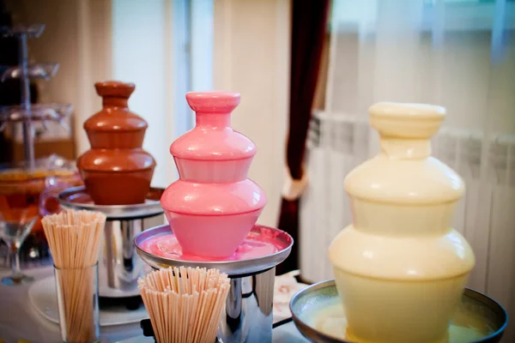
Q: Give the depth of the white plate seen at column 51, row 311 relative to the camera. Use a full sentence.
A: Along the camera's viewing axis, the white plate seen at column 51, row 311 is 2.27 m out.
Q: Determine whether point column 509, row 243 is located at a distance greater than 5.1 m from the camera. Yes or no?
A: no
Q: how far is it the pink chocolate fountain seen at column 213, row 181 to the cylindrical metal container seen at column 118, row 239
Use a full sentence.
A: The estimated distance from the cylindrical metal container seen at column 118, row 239 to the pink chocolate fountain seen at column 213, row 181 is 0.44 m.
